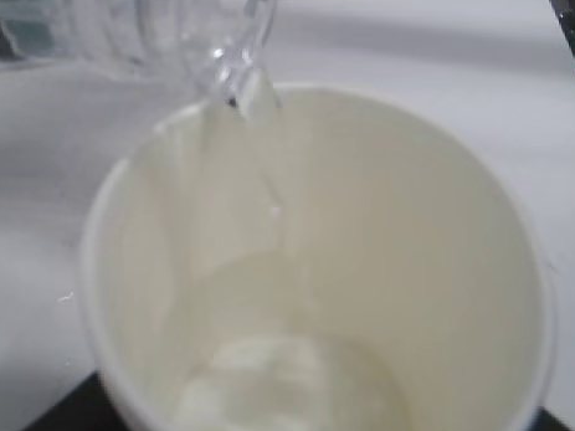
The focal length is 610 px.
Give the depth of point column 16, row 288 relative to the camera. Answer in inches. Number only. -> 8
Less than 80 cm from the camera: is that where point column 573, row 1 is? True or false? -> false
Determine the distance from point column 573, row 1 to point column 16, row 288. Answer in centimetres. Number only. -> 164
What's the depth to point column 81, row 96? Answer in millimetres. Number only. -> 304
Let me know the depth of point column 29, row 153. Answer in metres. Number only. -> 0.26
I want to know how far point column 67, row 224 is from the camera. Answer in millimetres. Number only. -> 234
